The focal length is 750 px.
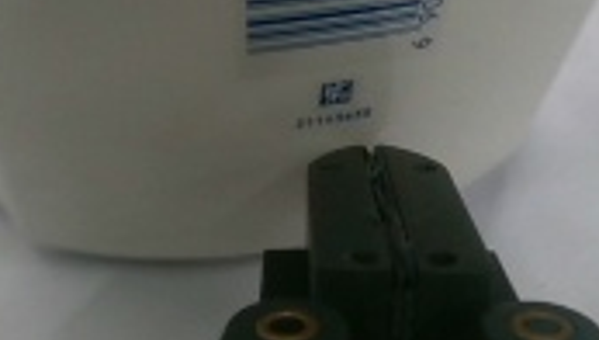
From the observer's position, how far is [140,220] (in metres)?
0.116

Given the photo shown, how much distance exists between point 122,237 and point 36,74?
36mm

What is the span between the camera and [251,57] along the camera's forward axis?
9.4 cm

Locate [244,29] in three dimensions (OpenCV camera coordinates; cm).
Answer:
(-0.6, -1.6, 9.0)

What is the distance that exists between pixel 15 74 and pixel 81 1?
0.048ft

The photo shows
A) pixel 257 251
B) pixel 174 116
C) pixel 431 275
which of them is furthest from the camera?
pixel 257 251

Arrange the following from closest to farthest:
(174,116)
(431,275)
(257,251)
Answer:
(431,275) < (174,116) < (257,251)

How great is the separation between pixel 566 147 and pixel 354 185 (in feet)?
0.225

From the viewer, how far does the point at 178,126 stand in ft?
0.329

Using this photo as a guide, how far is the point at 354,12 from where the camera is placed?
9.3 centimetres

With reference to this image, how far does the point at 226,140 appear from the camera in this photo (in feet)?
0.342

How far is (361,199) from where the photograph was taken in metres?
0.091

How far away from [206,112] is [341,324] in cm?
3.8

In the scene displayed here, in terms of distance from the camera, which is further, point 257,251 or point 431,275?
point 257,251

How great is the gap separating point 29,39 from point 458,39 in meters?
0.055

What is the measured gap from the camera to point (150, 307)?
124 mm

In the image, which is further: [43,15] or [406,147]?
[406,147]

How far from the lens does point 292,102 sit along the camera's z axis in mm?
102

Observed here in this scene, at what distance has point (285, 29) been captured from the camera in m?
0.092

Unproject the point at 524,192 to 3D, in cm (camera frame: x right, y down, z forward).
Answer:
(4.2, 0.4, 14.0)

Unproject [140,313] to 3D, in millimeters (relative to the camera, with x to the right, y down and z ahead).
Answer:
(-26, 24, 123)

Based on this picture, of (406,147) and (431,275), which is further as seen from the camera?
(406,147)
